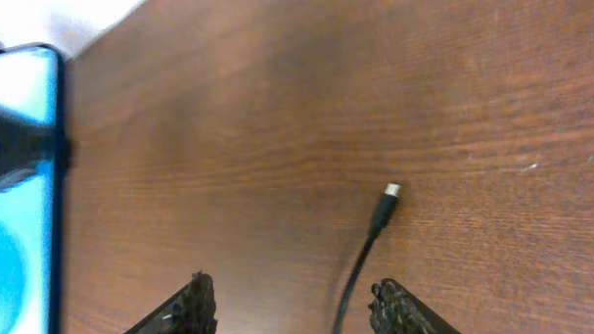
The lateral offset of the phone from the gripper fingertips is 10.8 centimetres to the left.
In the pointing direction, the distance still to close between the jaws and the phone is 4.7 centimetres.
